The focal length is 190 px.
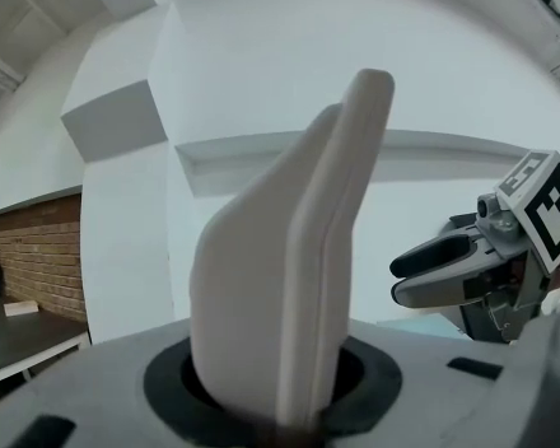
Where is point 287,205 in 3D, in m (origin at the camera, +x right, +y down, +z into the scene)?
(0.002, -0.006, 0.061)

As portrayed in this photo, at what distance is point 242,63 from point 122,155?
57.5 cm

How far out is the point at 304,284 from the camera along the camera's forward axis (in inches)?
2.26

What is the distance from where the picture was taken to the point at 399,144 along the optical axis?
712mm

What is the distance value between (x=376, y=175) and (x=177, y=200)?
2.518 feet

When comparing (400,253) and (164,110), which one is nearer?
(164,110)

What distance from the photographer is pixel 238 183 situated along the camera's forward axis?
0.726 m

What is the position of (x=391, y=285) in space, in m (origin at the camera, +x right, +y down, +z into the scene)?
(0.453, 0.253, 0.714)

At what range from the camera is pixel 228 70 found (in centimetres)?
58.7

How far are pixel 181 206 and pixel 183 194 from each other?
0.052 m

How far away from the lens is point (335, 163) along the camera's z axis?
0.060 meters

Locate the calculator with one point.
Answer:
(297, 260)

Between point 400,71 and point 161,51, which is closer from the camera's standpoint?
point 161,51

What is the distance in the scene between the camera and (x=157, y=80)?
17.16 inches

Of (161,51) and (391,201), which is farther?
(391,201)

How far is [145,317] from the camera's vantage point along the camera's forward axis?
0.499 metres

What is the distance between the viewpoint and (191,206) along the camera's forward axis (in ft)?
2.242

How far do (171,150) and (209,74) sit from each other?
0.348 meters
